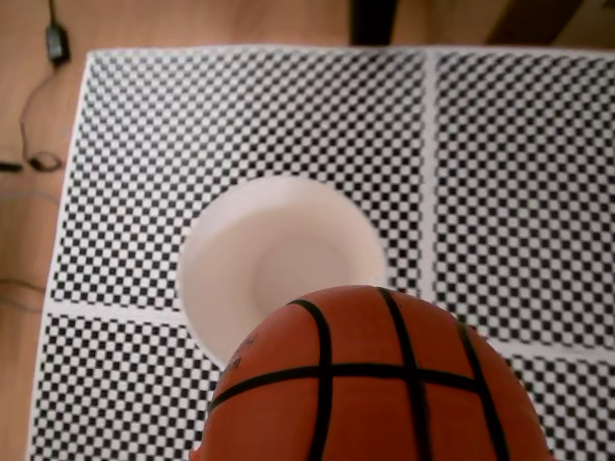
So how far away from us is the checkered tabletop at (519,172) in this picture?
about 24.3 centimeters
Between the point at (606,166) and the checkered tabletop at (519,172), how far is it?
about 6.5 centimeters
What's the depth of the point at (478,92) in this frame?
about 25.0 centimeters
